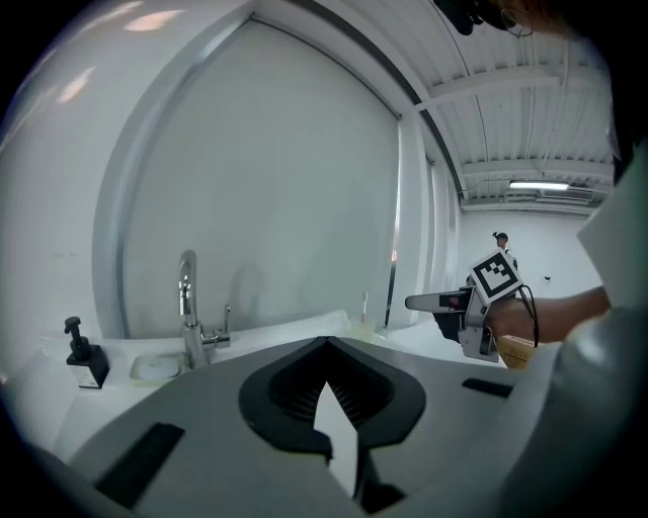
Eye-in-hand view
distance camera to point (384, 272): 101.2 cm.
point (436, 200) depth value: 169.8 cm.
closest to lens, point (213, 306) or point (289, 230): Point (213, 306).
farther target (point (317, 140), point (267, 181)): Point (317, 140).
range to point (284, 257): 56.9 cm.
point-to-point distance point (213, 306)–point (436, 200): 244.1 cm.
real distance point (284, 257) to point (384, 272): 72.7 cm.
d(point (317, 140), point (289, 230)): 47.7 cm.
